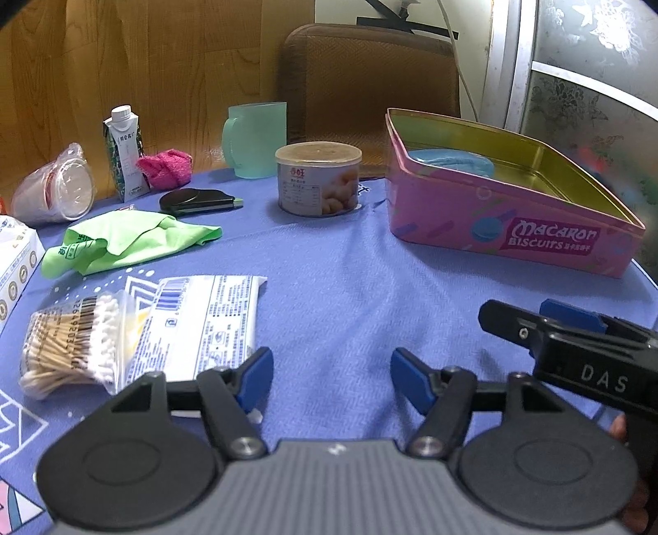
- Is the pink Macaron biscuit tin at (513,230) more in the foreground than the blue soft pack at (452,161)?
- yep
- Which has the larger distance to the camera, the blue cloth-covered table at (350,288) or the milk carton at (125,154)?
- The milk carton is the more distant one.
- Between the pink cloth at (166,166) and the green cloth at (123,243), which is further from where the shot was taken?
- It would be the pink cloth.
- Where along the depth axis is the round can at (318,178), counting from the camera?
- Maybe 26.5 cm.
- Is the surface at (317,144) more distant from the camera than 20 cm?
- yep
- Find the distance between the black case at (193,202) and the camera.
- Somewhere near 28.8 cm.
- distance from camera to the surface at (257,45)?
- Roughly 36.7 cm.
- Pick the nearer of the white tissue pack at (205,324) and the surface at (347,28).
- Going with the white tissue pack at (205,324).
